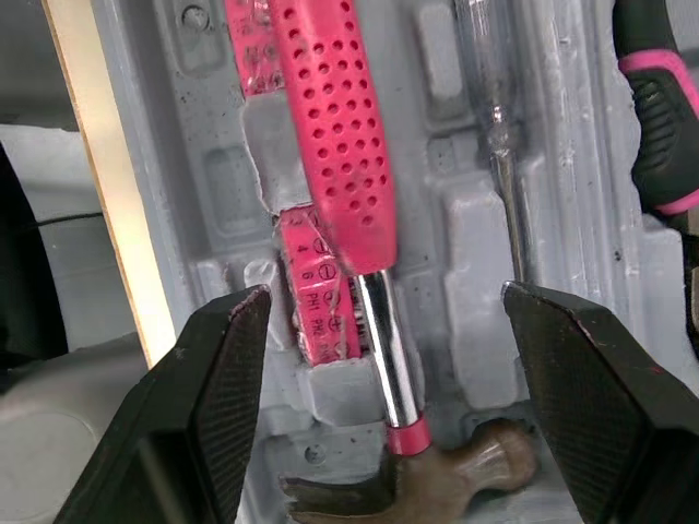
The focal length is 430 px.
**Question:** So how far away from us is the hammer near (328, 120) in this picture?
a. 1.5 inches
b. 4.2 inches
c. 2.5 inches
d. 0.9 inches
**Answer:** b

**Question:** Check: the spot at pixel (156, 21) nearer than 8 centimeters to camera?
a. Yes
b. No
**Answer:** b

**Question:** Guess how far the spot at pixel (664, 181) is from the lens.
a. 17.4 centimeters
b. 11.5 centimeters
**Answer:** b

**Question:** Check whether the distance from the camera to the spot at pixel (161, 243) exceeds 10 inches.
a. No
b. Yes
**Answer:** a

